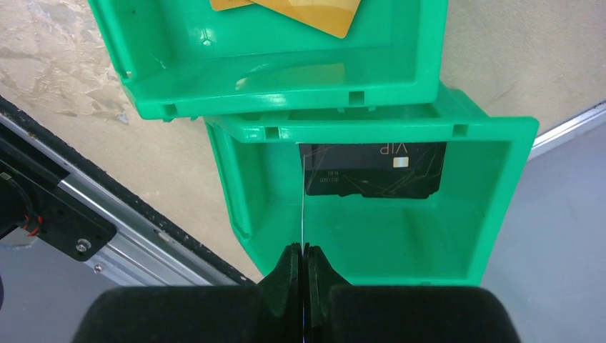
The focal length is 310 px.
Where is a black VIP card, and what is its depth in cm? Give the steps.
Position in the image: (371, 171)
Endpoints: (304, 172), (441, 170)
Span in the image = √((441 - 304)² + (172 - 170)²) = 137 px
Actual span ≈ 10.7 cm
Distance from the camera = focal length · actual span / span in the image = 310 · 10.7 / 137 = 24.2 cm
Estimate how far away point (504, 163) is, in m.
0.15
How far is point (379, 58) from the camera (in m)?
0.17
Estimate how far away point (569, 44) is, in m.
0.19
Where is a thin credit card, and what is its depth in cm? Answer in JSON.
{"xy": [303, 200], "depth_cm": 26.7}
